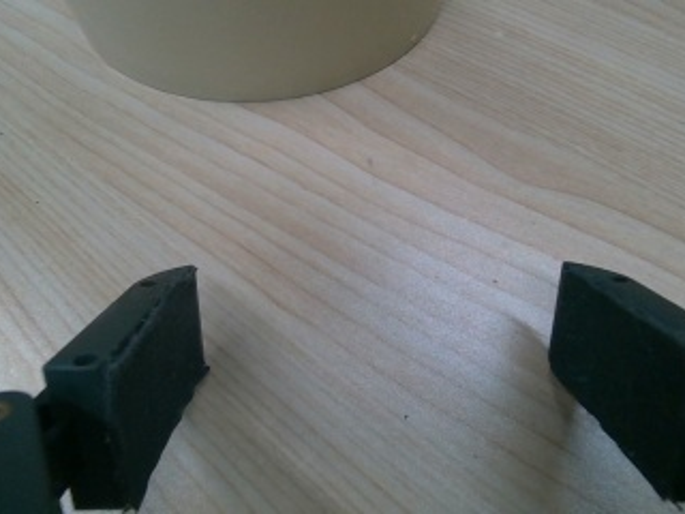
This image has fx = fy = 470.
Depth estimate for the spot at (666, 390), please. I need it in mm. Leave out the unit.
63
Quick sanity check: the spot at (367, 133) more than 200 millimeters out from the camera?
No.
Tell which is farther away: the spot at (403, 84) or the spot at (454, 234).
spot at (403, 84)
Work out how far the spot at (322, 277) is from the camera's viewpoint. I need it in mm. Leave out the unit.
113
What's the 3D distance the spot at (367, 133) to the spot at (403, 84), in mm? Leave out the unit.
24
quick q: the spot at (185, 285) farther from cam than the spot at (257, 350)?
No.
